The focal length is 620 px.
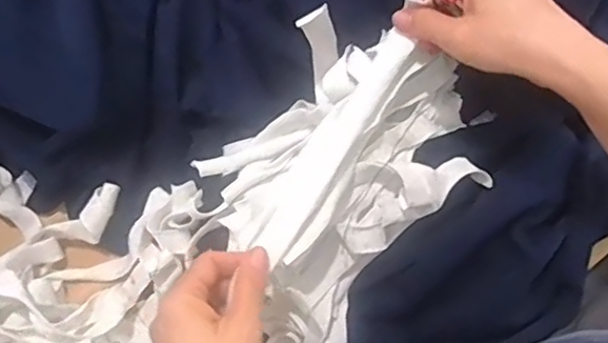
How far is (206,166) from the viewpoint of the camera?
0.471 metres

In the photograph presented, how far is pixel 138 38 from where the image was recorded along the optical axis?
1.533ft

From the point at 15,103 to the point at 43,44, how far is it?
0.165 ft

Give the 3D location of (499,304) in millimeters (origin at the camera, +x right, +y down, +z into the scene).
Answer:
(144, 98, 452)

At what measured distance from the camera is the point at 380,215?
442mm

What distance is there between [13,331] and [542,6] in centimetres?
41.7

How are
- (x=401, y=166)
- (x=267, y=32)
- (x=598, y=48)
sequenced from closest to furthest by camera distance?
1. (x=598, y=48)
2. (x=401, y=166)
3. (x=267, y=32)

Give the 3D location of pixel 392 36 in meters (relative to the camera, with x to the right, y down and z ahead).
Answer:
(0.062, -0.095, 0.434)

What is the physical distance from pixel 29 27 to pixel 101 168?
0.391ft

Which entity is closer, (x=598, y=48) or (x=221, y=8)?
(x=598, y=48)

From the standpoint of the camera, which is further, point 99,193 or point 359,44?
point 99,193

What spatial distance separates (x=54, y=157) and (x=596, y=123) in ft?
1.273

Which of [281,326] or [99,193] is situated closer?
[281,326]

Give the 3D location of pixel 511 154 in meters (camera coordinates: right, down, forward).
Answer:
(0.157, -0.013, 0.467)

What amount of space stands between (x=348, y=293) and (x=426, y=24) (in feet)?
0.668

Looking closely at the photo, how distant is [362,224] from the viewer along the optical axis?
440 millimetres

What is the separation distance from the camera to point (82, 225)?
501 mm

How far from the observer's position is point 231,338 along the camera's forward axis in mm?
358

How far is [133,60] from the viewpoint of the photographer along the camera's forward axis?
0.470 m

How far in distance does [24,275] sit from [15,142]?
0.108 metres

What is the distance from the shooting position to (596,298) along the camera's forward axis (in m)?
0.474

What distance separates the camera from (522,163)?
464 millimetres

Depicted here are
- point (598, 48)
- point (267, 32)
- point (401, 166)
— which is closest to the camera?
point (598, 48)
